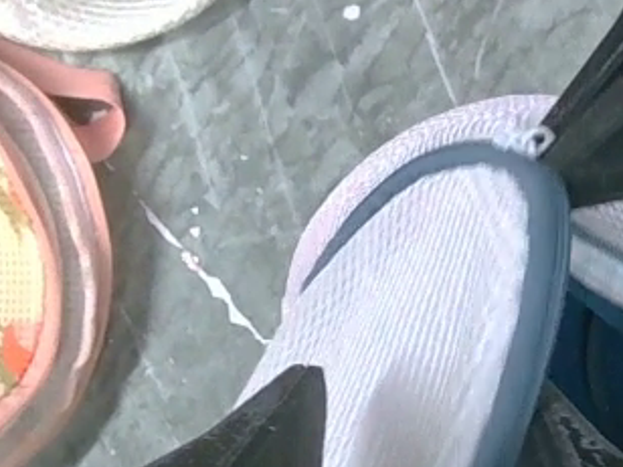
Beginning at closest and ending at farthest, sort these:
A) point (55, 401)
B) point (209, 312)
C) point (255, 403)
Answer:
point (255, 403), point (55, 401), point (209, 312)

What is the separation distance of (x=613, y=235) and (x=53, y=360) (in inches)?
8.23

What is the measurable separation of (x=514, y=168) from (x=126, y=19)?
238 mm

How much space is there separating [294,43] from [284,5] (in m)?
0.02

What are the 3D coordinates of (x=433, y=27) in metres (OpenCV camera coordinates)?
(0.052, -0.087, 0.369)

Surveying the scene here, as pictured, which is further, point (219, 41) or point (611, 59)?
point (219, 41)

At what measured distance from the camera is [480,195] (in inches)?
6.59

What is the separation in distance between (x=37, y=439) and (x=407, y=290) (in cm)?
21.6

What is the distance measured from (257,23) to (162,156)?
6.8cm

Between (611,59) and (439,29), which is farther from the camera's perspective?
(439,29)

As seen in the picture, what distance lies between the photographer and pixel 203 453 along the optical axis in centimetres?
10.3

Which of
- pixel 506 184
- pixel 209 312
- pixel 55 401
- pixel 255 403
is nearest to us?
pixel 255 403

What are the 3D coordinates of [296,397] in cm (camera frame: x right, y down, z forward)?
(-0.2, 2.3, 12.4)

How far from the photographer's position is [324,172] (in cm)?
36.4

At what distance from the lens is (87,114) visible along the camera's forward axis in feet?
1.21

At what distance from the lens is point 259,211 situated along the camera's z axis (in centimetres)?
36.4

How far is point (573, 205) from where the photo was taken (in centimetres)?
18.2

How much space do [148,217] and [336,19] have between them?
0.11 metres

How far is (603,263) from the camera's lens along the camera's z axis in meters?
0.19

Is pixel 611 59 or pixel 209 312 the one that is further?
pixel 209 312

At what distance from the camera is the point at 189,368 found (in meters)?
0.36

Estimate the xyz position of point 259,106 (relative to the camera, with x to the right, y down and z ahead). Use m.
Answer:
(-0.019, -0.052, 0.370)

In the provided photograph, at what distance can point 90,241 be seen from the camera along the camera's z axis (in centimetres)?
33.5
